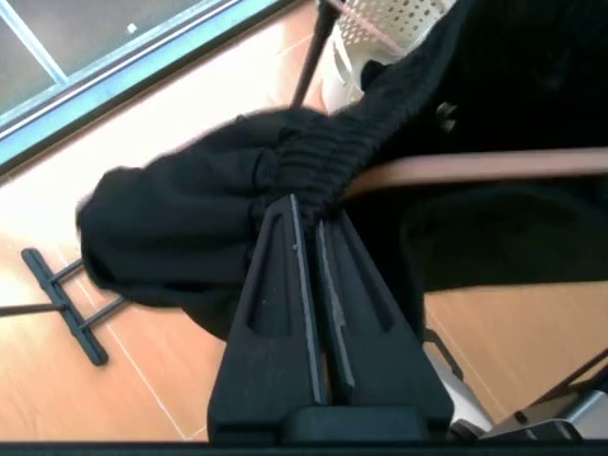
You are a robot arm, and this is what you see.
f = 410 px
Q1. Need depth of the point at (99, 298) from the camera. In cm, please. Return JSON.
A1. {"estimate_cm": 113.9}

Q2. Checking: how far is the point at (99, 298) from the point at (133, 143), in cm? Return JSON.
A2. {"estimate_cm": 47.2}

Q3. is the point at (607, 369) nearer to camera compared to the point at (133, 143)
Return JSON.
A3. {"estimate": true}

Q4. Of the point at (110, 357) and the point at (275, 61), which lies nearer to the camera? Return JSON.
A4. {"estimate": "point at (110, 357)"}

